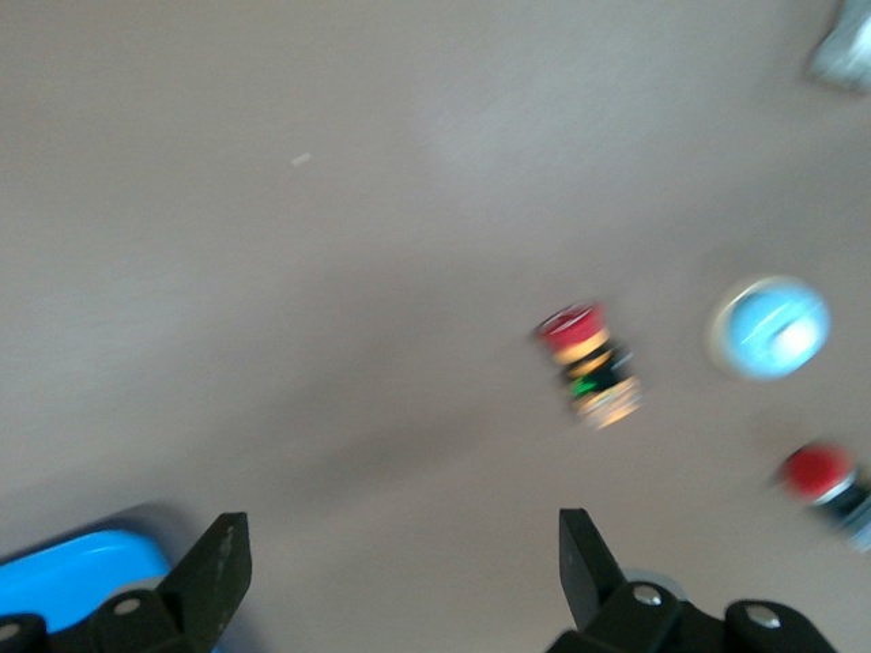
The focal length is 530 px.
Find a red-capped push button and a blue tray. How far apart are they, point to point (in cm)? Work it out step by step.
Red-capped push button: at (588, 365), depth ≈ 34.7 cm
Blue tray: at (68, 572), depth ≈ 40.5 cm
Gap across the image ≈ 42.0 cm
Depth gap = 40.5 - 34.7 = 5.8 cm
Distance = √(gap across the image² + depth gap²) = √(42.0² + 5.8²) = 42.4 cm
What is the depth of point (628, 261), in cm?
35.7
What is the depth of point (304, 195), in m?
0.35
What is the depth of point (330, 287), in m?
0.36
